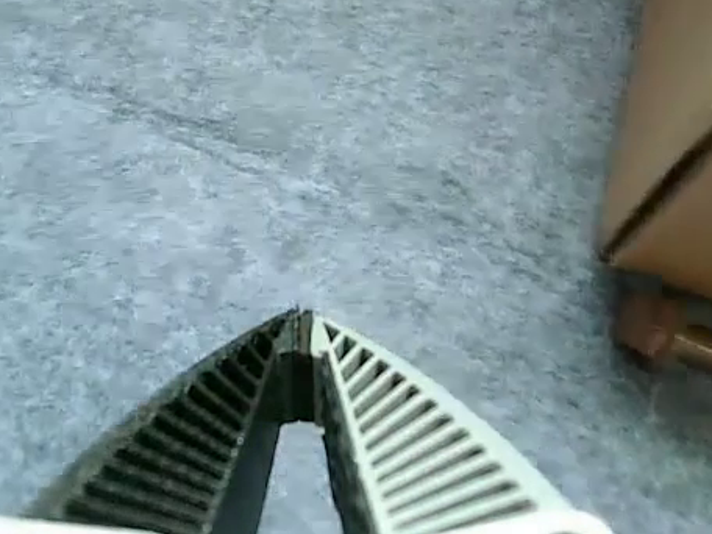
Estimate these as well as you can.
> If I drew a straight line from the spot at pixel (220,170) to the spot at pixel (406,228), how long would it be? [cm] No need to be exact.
Around 5 cm, point to point.
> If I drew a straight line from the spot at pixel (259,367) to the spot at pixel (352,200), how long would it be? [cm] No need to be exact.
Around 7 cm, point to point.
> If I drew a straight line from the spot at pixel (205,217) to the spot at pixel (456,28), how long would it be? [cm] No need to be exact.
Around 9 cm, point to point.
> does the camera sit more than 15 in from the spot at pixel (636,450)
no
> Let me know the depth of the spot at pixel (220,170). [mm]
Close to 174 mm.
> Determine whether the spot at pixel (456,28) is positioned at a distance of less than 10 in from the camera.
yes
